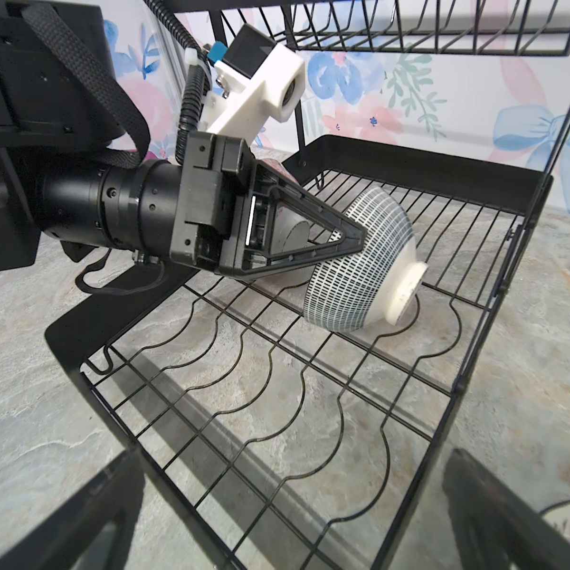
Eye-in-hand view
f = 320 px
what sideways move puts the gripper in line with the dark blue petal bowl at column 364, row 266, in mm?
Seen from the wrist camera, the dark blue petal bowl at column 364, row 266 is offset from the fingertips by 43 millimeters to the right.

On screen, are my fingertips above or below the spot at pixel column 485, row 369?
The fingertips appear below the spot at pixel column 485, row 369 in the image.

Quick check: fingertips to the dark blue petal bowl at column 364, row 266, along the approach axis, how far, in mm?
Depth-wise, along the approach, the dark blue petal bowl at column 364, row 266 lies in front of the fingers by 134 millimeters.

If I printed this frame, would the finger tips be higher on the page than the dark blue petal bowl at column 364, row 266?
No.

